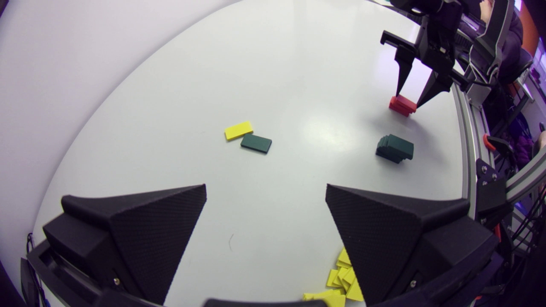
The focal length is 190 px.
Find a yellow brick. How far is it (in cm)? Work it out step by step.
Location: (237, 130)
Opposite edges: (225, 135), (250, 126)
Span in pixels = sqrt((250 - 225)^2 + (135 - 126)^2) = 27 px
Actual span ≈ 4.2 cm
Distance = focal length * actual span / span in pixels = 190 * 4.2 / 27 = 29.6 cm
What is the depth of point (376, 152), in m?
0.250
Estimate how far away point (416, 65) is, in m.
0.359
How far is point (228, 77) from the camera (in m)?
0.385
